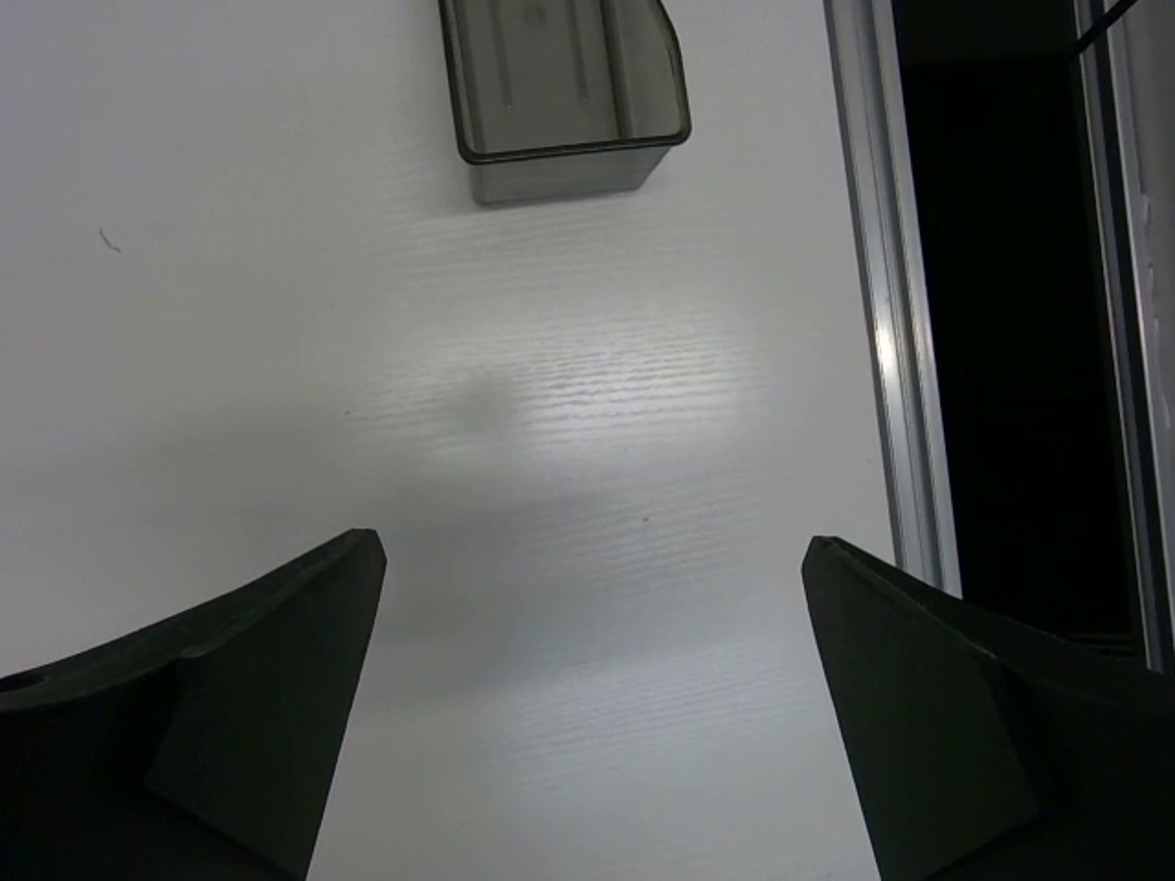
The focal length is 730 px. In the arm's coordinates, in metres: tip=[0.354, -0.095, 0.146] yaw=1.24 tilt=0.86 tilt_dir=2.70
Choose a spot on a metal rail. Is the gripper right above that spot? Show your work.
Metal rail: at (889, 294)
Where the gripper would land: (542, 499)
Error right in the picture ≈ 0.159 m
Error up in the picture ≈ 0.093 m
Picture right, in the arm's axes = (cos(yaw), sin(yaw)) = (cos(1.24), sin(1.24)) = (0.325, 0.946)
Picture up, in the arm's axes = (-sin(yaw), cos(yaw)) = (-0.946, 0.325)
Move = error right × picture right + error up × picture up = 0.159 × (0.325, 0.946) + 0.093 × (-0.946, 0.325) = (-0.036, 0.181) m
New position = tip + move = (0.354, -0.095) + (-0.036, 0.181) = (0.318, 0.086) m
Length of the move = √((-0.036)² + 0.181²) = 0.185 m
Lined up (within 0.02 m)? 0.185 ≥ 0.02, so no
